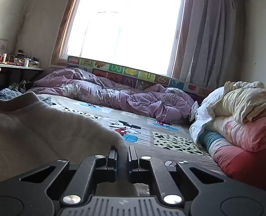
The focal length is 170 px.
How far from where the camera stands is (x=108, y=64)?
6.107 ft

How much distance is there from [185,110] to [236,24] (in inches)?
52.49

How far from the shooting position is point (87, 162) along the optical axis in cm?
8.7

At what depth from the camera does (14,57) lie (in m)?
1.745

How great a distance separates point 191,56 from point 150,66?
0.487 metres

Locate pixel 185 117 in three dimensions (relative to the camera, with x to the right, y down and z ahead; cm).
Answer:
(46.0, 8.3, 146.1)

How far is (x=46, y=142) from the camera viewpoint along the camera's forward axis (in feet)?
0.483

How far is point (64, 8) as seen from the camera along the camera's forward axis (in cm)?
183.2

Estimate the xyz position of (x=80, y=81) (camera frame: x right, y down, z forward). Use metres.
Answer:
(-0.509, -0.256, 1.620)

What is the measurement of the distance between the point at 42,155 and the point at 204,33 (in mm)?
2005

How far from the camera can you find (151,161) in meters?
0.092

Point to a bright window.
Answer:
(124, 16)

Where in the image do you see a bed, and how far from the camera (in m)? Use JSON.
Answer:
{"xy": [143, 135], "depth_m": 0.903}

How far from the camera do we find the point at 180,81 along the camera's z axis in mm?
1821

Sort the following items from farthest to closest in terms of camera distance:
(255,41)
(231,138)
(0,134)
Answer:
(255,41), (231,138), (0,134)

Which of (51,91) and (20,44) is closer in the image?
(51,91)

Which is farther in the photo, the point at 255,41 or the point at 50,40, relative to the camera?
the point at 50,40

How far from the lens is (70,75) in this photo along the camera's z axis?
1.688 m

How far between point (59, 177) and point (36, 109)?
0.109m

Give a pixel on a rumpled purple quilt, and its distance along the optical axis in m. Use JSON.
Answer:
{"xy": [115, 94], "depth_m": 1.580}
